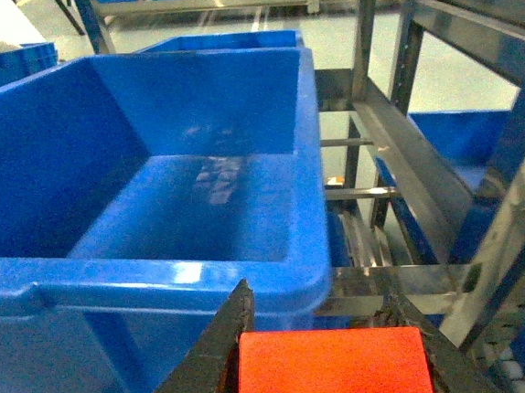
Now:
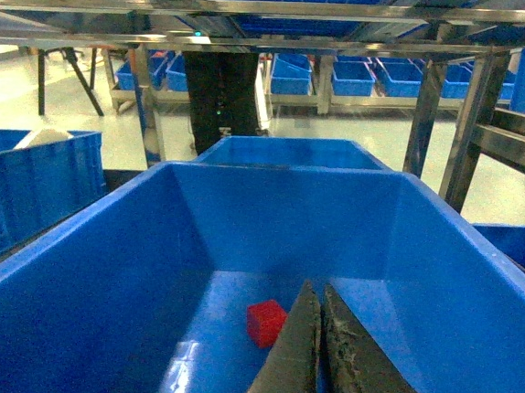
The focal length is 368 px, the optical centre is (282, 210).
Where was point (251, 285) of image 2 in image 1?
[178, 164]
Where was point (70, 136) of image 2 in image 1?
[19, 47]
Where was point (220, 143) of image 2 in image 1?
[163, 42]
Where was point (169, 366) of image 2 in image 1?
[96, 221]
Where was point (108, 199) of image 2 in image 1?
[13, 83]
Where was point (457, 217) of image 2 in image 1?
[307, 74]
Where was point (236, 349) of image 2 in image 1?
[152, 208]
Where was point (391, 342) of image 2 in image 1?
[283, 196]
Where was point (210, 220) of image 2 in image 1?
[136, 109]
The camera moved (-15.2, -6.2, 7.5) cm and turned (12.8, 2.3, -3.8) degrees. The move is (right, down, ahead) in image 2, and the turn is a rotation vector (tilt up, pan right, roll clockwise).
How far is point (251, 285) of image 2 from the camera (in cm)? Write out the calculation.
Match in image 1: (178, 164)
Lens distortion: small
Corrected for the turn = (178, 164) rotated by (-12.8, -2.3, 3.8) degrees = (163, 239)
Shift in x = 163 - 251 = -88 px
Pixels from centre = 163 - 282 = -119 px
Depth = (focal length · move right - pixels from centre · move ahead) / shift = (368 · (-15.2) - (-119) · 7.5) / (-88) = (-5593.6 - (-892.5)) / (-88) = -4701.1 / (-88) = 53.4 cm
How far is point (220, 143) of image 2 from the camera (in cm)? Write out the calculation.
Match in image 1: (163, 42)
Lens distortion: small
Corrected for the turn = (163, 42) rotated by (-12.8, -2.3, 3.8) degrees = (164, 125)
Shift in x = 164 - 220 = -56 px
Pixels from centre = 164 - 282 = -118 px
Depth = (focal length · move right - pixels from centre · move ahead) / shift = (368 · (-15.2) - (-118) · 7.5) / (-56) = (-5593.6 - (-885)) / (-56) = -4708.6 / (-56) = 84.1 cm
